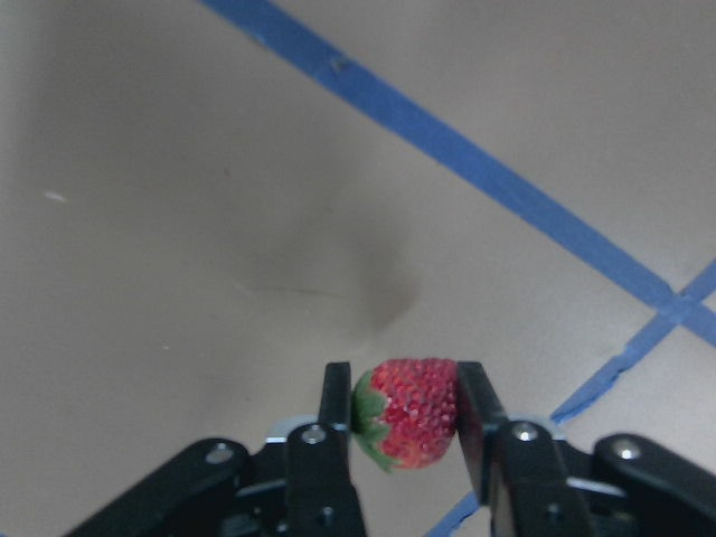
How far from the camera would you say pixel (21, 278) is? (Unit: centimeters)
16.3 centimeters
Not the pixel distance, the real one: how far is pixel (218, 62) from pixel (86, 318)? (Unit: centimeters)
9.4 centimeters
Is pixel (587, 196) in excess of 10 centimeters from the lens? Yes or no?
Yes
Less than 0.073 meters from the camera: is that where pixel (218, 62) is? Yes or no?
No
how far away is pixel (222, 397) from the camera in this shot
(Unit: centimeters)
18.7 centimeters
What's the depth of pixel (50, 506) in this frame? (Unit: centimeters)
21.0 centimeters
